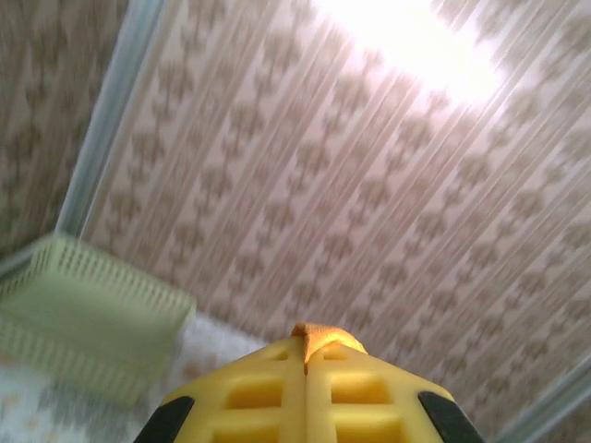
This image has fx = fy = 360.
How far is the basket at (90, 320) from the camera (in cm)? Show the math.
Real size ~ 22.0 cm
Edges: (59, 378), (114, 258)
Apparent size = sqrt((114 - 59)**2 + (378 - 258)**2) = 132 px
Depth = focal length * real size / apparent size = 360 * 22.0 / 132 = 60.0 cm
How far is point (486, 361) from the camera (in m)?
0.878
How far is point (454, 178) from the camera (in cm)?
70.1
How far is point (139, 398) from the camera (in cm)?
57.5
